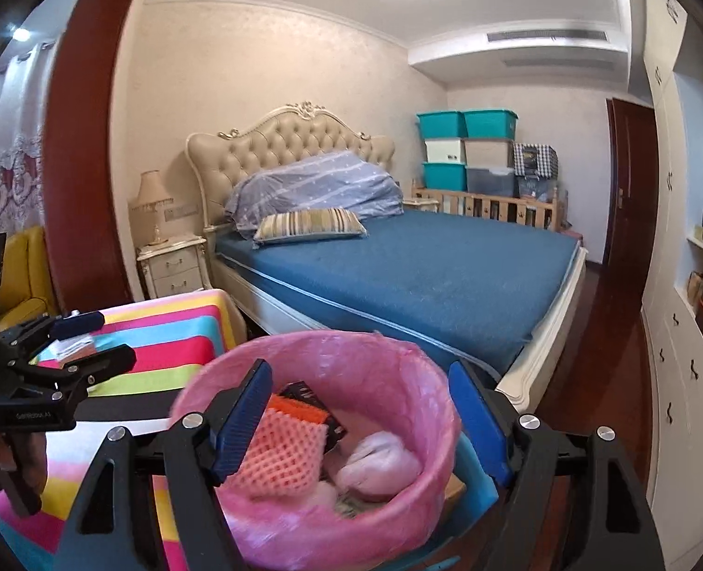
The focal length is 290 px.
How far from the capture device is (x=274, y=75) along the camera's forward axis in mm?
1913

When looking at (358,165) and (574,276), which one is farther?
(358,165)

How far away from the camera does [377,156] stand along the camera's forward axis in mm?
2703

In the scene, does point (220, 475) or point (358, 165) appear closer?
point (220, 475)

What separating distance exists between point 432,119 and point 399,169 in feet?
2.542

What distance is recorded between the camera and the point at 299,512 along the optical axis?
112 millimetres

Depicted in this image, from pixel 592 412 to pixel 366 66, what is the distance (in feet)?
11.589

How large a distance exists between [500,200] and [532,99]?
5.489 feet

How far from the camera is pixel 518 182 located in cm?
246.3

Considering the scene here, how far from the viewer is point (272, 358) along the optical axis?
0.301 m

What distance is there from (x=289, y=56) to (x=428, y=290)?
2505 mm

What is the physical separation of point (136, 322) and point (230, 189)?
68.08 inches

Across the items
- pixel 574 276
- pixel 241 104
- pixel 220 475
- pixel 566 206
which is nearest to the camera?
pixel 220 475

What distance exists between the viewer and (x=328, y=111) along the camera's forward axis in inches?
89.47

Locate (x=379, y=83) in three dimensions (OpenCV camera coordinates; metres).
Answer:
(0.294, -2.270, 2.644)

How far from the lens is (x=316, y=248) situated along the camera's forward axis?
126.6 centimetres

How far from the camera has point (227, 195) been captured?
1871mm

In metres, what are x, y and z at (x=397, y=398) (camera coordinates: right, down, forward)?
(0.048, 0.118, 0.282)

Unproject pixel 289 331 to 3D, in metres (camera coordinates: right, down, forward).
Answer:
(-0.264, 0.193, 1.190)

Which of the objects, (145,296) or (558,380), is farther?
(145,296)

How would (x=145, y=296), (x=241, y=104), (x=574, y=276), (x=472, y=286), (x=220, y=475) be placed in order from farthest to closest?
(x=241, y=104) > (x=145, y=296) > (x=574, y=276) > (x=472, y=286) > (x=220, y=475)

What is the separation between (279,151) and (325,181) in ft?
1.905

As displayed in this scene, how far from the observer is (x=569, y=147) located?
7.951 feet
